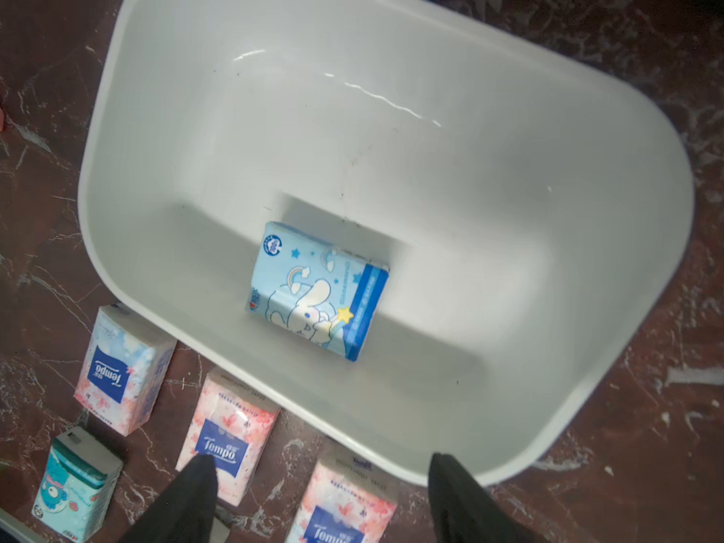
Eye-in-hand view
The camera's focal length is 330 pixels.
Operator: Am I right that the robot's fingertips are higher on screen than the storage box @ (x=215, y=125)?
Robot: No.
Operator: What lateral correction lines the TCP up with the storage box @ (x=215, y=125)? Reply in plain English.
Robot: For the fingers to line up with the storage box, the hand should shift 69 mm left.
